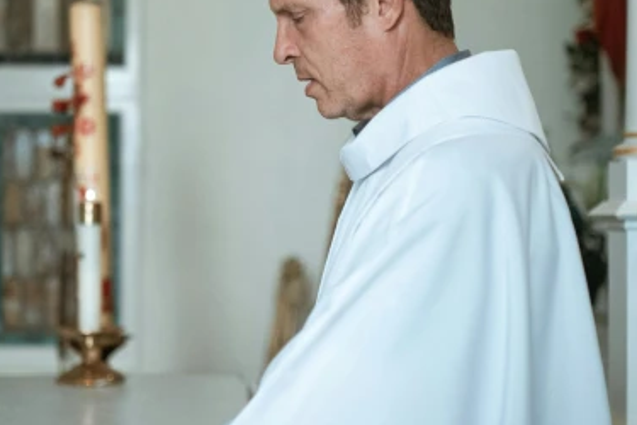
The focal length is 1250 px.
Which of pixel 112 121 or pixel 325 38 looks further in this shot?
pixel 112 121

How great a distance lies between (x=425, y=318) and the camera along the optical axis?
1.40 metres

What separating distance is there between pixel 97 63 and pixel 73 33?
0.33 ft

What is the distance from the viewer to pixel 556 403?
153cm

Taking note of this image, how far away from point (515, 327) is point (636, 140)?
111 inches

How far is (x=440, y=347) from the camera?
140 centimetres

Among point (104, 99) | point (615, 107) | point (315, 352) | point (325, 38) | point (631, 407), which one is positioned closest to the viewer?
point (315, 352)

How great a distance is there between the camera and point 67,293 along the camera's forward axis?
5.70 m

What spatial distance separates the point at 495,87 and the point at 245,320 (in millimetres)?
4113

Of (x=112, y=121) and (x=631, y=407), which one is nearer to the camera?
(x=631, y=407)

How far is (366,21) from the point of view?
1644mm

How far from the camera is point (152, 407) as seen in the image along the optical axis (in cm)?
296

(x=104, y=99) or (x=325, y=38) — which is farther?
(x=104, y=99)

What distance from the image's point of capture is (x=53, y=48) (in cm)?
572

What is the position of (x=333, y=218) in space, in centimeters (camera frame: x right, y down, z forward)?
(6, 2, 510)

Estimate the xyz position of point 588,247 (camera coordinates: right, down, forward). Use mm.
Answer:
(1103, 142, 5155)

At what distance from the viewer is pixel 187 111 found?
5616mm

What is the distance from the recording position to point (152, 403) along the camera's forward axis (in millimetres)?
3021

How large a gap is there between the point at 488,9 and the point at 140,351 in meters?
2.20

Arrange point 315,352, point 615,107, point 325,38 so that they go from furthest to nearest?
point 615,107, point 325,38, point 315,352

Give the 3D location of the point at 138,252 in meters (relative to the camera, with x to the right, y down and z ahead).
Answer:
(-0.82, 0.18, 5.65)

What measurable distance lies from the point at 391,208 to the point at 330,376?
8.4 inches

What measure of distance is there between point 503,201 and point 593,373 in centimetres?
26
